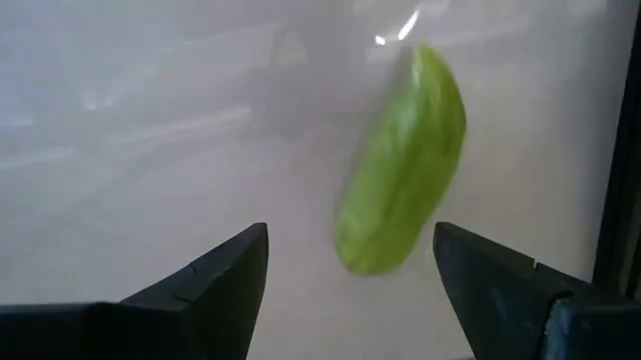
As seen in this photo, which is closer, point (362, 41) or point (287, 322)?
point (362, 41)

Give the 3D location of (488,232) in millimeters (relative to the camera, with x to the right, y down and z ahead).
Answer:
(113, 36, 226)

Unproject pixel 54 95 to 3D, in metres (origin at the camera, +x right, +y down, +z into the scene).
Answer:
(-0.154, -0.049, 0.182)

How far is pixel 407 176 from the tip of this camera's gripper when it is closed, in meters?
0.070

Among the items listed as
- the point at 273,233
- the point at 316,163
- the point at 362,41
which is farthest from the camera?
the point at 273,233

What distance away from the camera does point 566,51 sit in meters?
0.175

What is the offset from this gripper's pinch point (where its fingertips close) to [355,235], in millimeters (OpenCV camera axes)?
(6, 13, 81)

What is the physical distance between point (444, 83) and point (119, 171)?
197 millimetres

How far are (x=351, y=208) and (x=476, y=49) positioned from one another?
0.364 ft

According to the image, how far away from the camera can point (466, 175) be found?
0.207m

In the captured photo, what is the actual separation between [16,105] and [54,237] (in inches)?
3.63

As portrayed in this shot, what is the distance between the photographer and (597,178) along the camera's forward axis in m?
0.208

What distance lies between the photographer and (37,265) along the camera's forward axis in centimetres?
23.3

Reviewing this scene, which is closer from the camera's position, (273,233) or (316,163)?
(316,163)

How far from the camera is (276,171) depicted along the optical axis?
0.204m

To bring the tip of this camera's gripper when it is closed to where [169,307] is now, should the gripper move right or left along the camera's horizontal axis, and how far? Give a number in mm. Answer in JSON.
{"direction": "left", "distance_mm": 37}

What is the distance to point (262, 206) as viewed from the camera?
21.5cm

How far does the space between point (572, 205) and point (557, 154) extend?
0.139ft

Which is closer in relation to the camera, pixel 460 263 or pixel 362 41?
pixel 460 263

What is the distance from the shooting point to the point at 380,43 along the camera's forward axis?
17.2cm

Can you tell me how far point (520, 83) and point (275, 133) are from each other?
14.3cm

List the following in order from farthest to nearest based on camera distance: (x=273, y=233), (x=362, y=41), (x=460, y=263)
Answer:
(x=273, y=233) > (x=362, y=41) > (x=460, y=263)

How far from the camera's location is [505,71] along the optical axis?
17.9cm

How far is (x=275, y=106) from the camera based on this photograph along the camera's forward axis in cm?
18.6

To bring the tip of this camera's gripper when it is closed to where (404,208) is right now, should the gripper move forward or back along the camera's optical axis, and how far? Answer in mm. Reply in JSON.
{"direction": "forward", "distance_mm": 67}

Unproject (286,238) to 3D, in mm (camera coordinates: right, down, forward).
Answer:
(-28, 40, 227)

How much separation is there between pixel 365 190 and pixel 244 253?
11.1 cm
